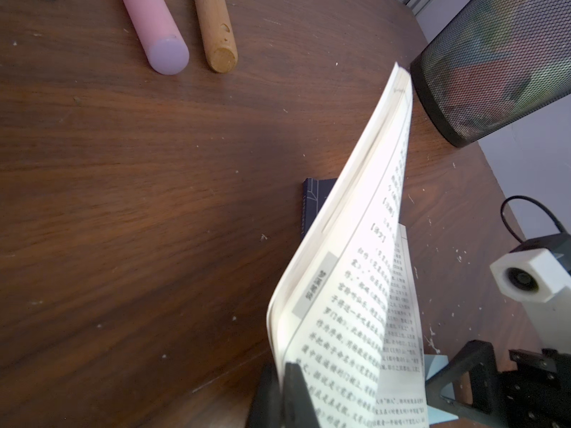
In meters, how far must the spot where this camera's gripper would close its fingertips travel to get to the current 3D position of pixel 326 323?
0.023

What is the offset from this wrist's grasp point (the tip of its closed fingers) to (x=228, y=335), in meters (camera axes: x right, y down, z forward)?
(-0.031, 0.008, 0.039)

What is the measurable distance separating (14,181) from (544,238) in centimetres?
33.8

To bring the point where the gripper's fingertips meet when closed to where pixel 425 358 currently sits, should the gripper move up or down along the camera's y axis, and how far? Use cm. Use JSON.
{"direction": "down", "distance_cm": 6.8}

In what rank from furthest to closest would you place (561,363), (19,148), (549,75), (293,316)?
(549,75)
(561,363)
(19,148)
(293,316)

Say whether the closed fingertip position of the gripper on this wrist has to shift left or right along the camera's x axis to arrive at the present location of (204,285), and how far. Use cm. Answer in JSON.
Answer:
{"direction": "left", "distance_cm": 4.5}

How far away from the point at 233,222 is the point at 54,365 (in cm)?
10.1

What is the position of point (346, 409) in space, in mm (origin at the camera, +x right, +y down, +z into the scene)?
(24, 73, 91)

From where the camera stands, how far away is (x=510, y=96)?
368 mm

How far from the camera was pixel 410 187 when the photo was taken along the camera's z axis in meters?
0.308

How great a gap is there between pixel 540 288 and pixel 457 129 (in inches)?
13.04

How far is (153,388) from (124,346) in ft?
0.076

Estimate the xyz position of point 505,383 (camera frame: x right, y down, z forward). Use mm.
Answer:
(198, 142, 208)

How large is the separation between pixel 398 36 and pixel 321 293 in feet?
1.776

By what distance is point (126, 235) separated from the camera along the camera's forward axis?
12.1cm

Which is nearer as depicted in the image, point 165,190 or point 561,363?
point 165,190

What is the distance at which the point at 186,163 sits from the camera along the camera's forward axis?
0.152m

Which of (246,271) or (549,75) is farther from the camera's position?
(549,75)

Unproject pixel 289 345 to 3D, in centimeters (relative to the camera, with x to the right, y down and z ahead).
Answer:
(0.1, 4.4, 8.4)

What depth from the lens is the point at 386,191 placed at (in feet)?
0.402

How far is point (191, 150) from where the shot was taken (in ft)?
0.514

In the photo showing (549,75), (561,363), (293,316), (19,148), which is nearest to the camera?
(293,316)

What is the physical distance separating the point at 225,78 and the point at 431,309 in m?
0.280

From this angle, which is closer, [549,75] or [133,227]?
[133,227]

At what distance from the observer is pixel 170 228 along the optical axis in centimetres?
13.3

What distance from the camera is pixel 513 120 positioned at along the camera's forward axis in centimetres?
39.7

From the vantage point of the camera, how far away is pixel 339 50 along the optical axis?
0.321m
